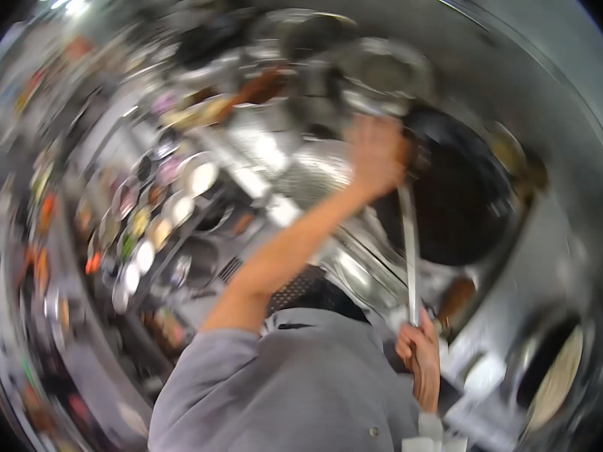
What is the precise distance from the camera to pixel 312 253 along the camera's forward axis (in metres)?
0.368

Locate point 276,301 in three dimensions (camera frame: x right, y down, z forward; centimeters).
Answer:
(-16.5, 50.3, 148.6)

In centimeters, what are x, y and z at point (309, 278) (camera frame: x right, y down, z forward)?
(5.3, 34.8, 150.7)

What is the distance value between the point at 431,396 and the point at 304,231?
39.6 cm

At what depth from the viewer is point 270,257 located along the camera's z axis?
32.4cm

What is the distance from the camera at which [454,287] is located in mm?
613

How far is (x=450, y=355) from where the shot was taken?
1.799 ft

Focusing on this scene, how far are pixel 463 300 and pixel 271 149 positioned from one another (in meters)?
0.886

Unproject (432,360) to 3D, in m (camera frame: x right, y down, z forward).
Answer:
(0.226, 0.233, 0.303)

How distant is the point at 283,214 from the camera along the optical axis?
0.712m

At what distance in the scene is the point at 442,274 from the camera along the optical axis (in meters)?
0.624

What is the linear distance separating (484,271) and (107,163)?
3.381 metres

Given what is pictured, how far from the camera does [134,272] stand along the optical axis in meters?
0.738

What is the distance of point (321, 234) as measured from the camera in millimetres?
366

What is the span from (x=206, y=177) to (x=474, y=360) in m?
1.099

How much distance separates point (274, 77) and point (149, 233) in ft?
2.398

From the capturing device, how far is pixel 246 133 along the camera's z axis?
850 millimetres

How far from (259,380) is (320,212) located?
0.256 meters
